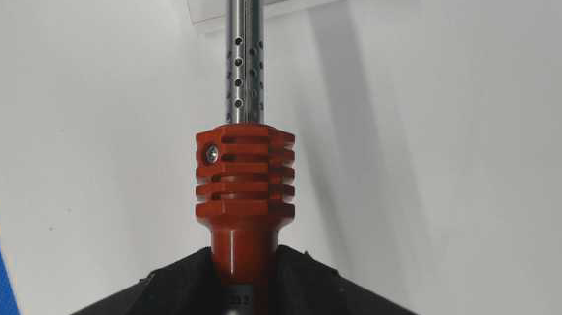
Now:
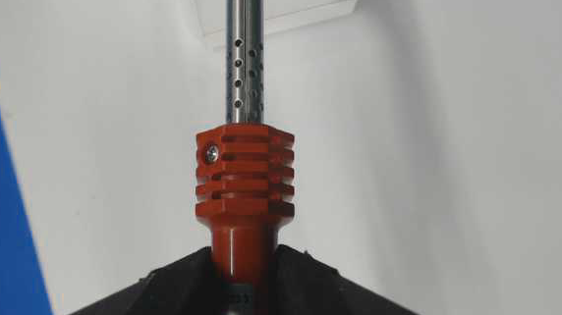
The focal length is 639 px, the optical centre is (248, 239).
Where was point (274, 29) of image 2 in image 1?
[275, 14]
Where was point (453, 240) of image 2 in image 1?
[478, 260]
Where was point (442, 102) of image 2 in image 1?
[471, 100]
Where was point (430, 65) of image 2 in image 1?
[459, 55]
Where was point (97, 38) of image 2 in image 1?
[66, 22]
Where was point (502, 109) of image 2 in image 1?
[541, 108]
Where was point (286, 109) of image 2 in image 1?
[289, 107]
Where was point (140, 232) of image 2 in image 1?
[122, 248]
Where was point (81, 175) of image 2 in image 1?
[53, 183]
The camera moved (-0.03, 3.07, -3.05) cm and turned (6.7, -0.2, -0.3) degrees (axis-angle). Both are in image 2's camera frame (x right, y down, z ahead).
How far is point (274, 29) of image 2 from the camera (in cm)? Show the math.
Same point in image 1: (275, 14)
Lens distortion: small
With the camera's turn undone = (275, 14) rotated by (-6.7, 0.2, 0.3) degrees = (277, 95)
Shift in y = 95 - 29 = 66 px
Pixels from centre = 95 - 239 = -144 px
Depth = (focal length * move down - pixels from centre * move ahead) / shift = (639 * 3.07 - (-144) * (-3.05)) / 66 = (1961.73 - 439.2) / 66 = 1522.53 / 66 = 23.1 cm
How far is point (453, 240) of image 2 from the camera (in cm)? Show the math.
Same point in image 1: (478, 260)
Lens distortion: small
With the camera's turn undone = (478, 260) rotated by (-6.7, 0.2, 0.3) degrees = (483, 337)
Shift in y = 337 - 240 = 97 px
Pixels from centre = 337 - 239 = 98 px
Depth = (focal length * move down - pixels from centre * move ahead) / shift = (639 * 3.07 - 98 * (-3.05)) / 97 = (1961.73 - (-298.9)) / 97 = 2260.63 / 97 = 23.3 cm
